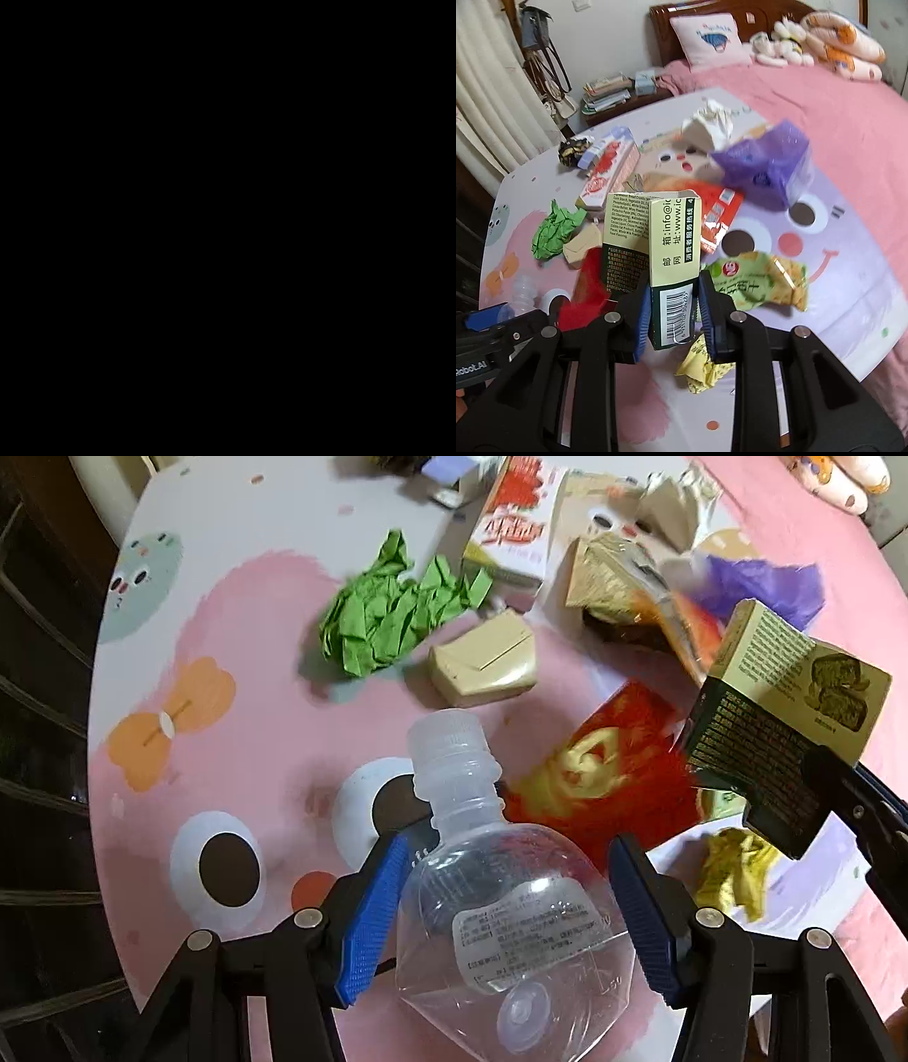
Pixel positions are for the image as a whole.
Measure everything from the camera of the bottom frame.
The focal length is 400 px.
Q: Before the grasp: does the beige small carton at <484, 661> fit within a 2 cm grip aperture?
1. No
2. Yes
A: 1
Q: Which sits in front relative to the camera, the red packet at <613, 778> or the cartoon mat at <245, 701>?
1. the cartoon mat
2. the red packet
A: 2
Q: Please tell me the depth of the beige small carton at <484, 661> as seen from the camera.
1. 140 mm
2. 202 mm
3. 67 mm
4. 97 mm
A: 2
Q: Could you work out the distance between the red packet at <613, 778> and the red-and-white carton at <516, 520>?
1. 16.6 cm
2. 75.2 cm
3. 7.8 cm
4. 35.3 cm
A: 1
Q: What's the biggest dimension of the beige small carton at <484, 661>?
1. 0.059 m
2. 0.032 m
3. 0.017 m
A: 1
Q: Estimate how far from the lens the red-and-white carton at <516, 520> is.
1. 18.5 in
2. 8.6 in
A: 2
